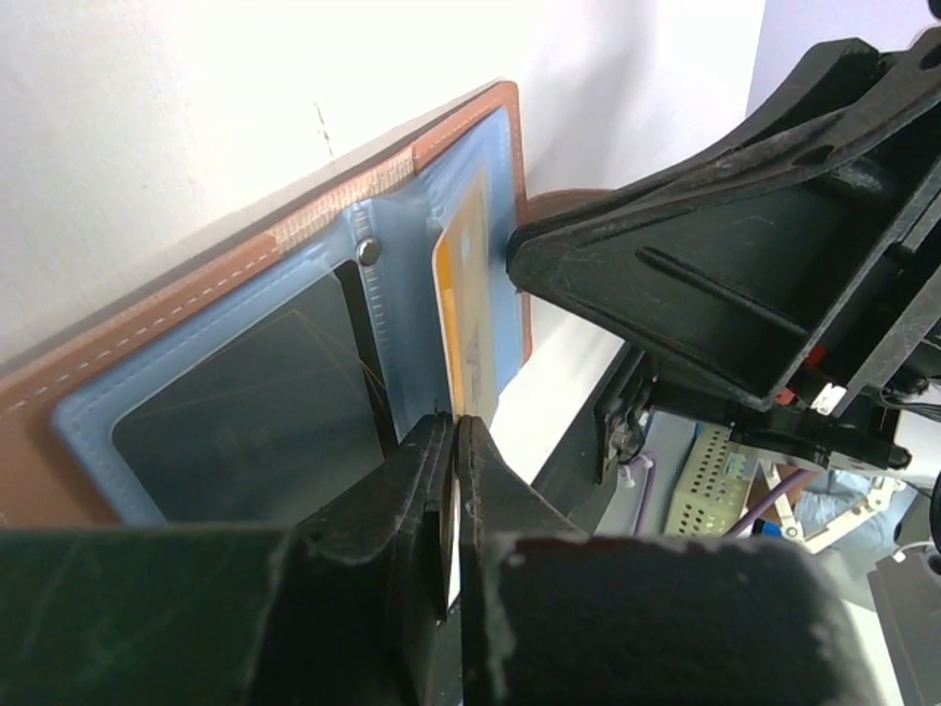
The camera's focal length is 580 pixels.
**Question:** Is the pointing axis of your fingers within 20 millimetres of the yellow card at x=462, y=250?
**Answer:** no

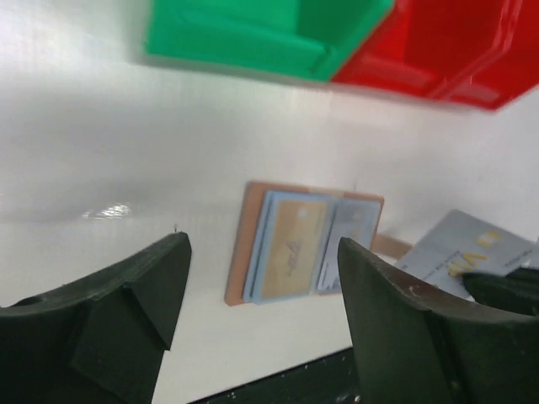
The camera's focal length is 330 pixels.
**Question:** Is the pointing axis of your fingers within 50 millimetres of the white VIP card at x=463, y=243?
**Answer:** no

